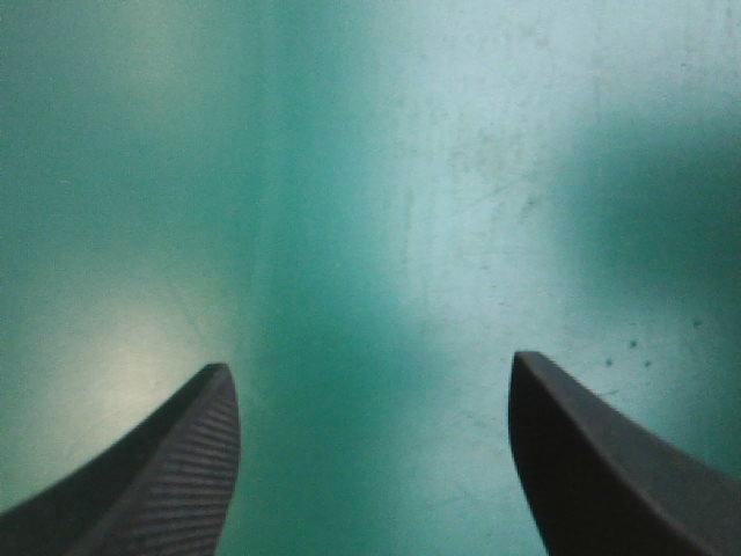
the cover at (382,174) along-axis offset from the fingertips: 6 inches
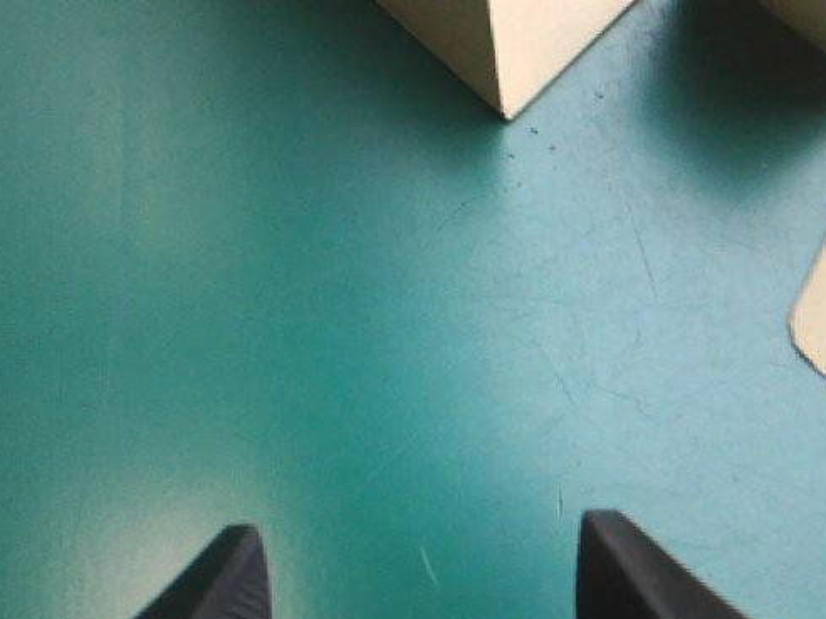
the box at (511,41) along-axis offset from the fingertips: 9 inches
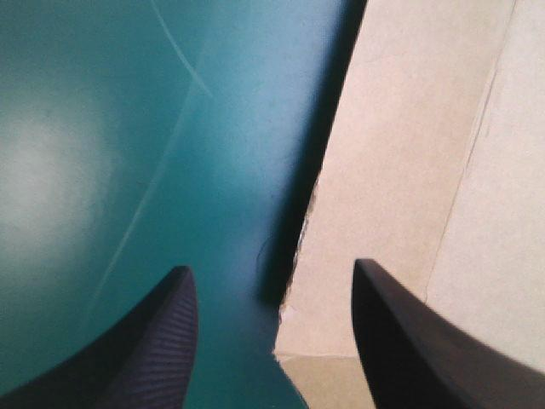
the box at (400,196) along-axis offset from the fingertips: 5 inches
